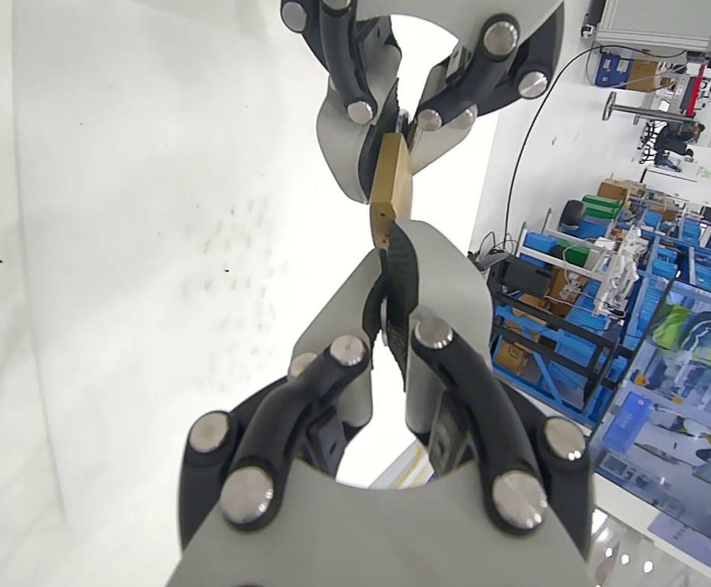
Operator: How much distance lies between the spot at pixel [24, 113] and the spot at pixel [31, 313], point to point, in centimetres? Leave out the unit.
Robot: 8.8
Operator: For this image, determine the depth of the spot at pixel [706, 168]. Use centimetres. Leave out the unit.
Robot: 526.2
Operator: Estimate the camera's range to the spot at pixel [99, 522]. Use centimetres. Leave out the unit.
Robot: 24.3
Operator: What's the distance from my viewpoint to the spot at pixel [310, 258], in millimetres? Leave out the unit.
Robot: 275
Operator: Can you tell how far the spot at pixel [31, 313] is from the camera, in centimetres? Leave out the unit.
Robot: 16.5
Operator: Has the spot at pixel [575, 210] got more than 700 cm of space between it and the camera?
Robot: no
